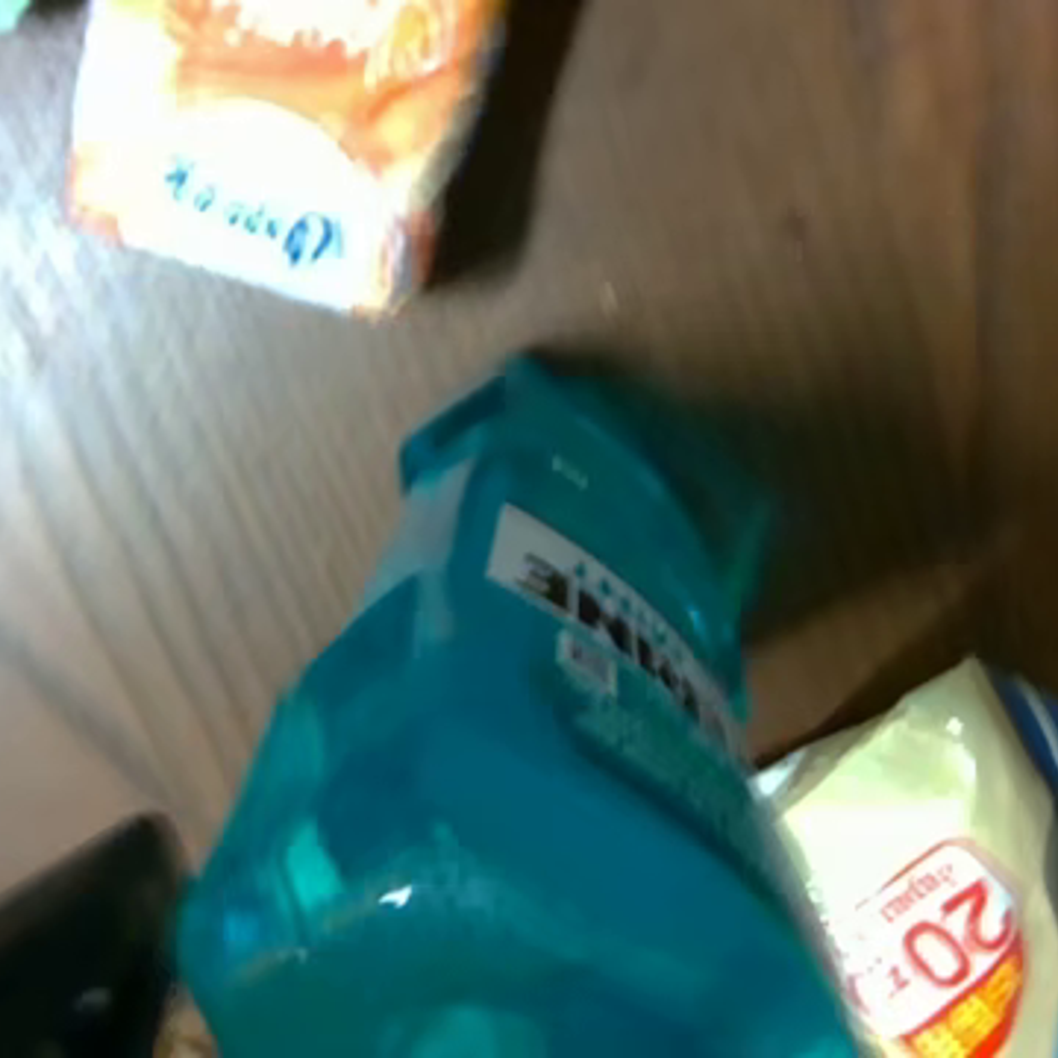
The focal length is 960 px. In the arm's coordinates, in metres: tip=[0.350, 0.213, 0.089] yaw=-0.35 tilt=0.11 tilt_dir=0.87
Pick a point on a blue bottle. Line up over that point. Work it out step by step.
Blue bottle: pixel (498, 883)
Going straight down, the gripper lands at: (588, 874)
Gap right in the image ~ -0.008 m
Gap up in the image ~ 0.015 m
Image right, in the arm's axes = (cos(yaw), sin(yaw)) = (cos(-0.35), sin(-0.35)) = (0.939, -0.343)
Image up, in the arm's axes = (-sin(yaw), cos(yaw)) = (0.343, 0.939)
Move = gap right * image right + gap up * image up = -0.008 * (0.939, -0.343) + 0.015 * (0.343, 0.939) = (-0.002, 0.017) m
New position = tip + move = (0.350, 0.213) + (-0.002, 0.017) = (0.348, 0.230) m
Distance to move = sqrt((-0.002)**2 + 0.017**2) = 0.017 m
Lined up before the move (within 0.02 m)? 0.017 < 0.02, so yes
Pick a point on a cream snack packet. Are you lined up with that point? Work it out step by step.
Cream snack packet: pixel (268, 121)
Going straight down, the gripper lands at: (588, 874)
Gap right in the image ~ -0.043 m
Gap up in the image ~ 0.075 m
Image right, in the arm's axes = (cos(yaw), sin(yaw)) = (cos(-0.35), sin(-0.35)) = (0.939, -0.343)
Image up, in the arm's axes = (-sin(yaw), cos(yaw)) = (0.343, 0.939)
Move = gap right * image right + gap up * image up = -0.043 * (0.939, -0.343) + 0.075 * (0.343, 0.939) = (-0.015, 0.085) m
New position = tip + move = (0.350, 0.213) + (-0.015, 0.085) = (0.335, 0.298) m
Distance to move = sqrt((-0.015)**2 + 0.085**2) = 0.086 m
Lined up (within 0.02 m)? 0.086 >= 0.02, so no
